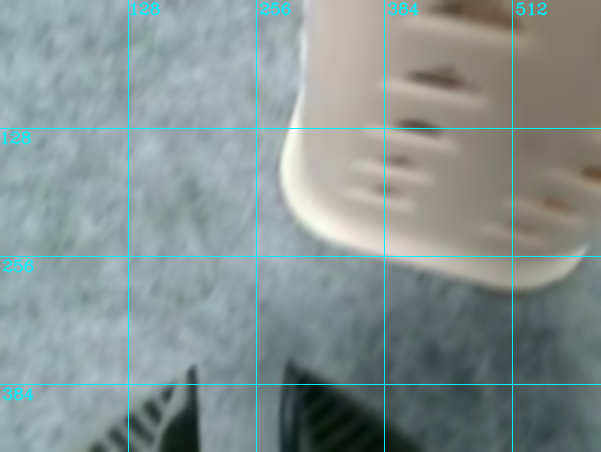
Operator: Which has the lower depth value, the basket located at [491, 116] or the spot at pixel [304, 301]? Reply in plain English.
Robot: The closer one is the basket located at [491, 116].
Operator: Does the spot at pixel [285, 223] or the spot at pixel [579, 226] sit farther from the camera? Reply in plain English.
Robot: It's the spot at pixel [285, 223].
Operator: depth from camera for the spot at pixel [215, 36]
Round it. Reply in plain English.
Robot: Somewhere near 6 inches.
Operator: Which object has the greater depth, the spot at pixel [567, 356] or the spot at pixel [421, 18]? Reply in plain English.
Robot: The spot at pixel [567, 356].
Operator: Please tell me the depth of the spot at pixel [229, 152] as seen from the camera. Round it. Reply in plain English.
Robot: Depth: 6 inches.
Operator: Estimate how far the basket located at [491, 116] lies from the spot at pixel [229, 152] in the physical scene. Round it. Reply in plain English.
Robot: Around 3 inches.
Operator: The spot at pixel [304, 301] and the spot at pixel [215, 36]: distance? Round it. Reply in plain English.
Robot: Straight line: 2 inches.
